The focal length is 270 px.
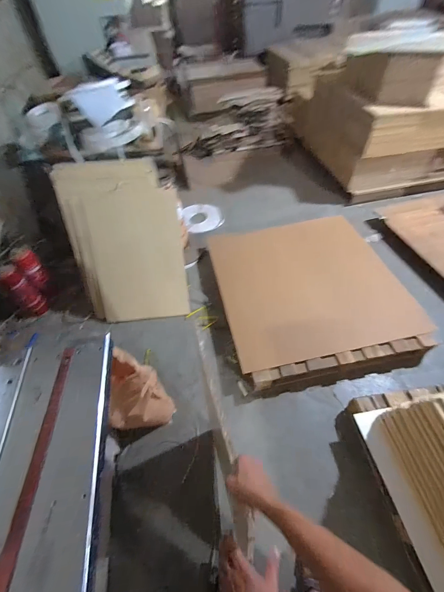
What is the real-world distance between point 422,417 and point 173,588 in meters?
1.134

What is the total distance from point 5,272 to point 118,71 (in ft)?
5.582

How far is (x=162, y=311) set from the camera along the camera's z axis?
1821 millimetres

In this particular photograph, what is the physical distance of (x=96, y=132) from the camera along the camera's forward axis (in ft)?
5.092

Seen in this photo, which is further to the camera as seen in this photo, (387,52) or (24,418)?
(387,52)

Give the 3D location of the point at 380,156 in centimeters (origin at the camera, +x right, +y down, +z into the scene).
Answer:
(125.4, -110.6, 212.4)

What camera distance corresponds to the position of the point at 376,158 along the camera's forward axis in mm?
2166

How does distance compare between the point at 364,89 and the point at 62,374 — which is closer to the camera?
the point at 62,374

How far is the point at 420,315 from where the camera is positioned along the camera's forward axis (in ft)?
4.647

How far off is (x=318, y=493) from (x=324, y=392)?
450mm

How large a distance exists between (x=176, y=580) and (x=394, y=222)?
8.101ft

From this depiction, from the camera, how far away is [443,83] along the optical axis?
1.887 meters

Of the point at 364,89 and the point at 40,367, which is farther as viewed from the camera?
the point at 364,89

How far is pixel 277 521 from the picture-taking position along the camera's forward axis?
0.405 m

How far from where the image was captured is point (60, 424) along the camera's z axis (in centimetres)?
65.0

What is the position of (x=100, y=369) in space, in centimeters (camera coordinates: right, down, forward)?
(-33.6, 20.3, 73.9)

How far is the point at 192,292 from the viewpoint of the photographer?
6.110 ft

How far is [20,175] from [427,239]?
2807mm

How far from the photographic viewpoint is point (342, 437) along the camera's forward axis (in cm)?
129.1

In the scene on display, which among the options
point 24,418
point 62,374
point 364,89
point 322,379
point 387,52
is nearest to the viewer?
point 24,418

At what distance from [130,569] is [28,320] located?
1.462m

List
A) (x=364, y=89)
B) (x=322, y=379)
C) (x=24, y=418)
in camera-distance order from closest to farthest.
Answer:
(x=24, y=418) → (x=322, y=379) → (x=364, y=89)

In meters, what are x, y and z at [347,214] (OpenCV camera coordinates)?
(1.133, -0.732, 2.416)
